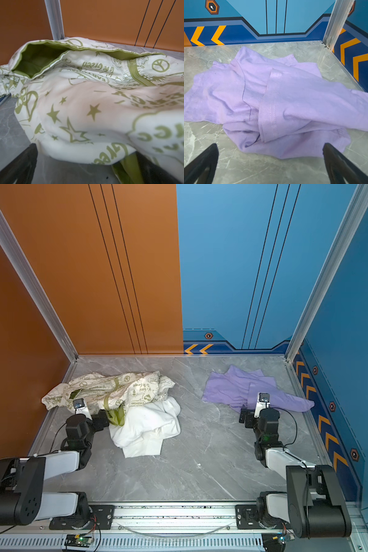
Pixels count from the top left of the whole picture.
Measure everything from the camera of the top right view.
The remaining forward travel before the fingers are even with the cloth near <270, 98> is 95 millimeters.
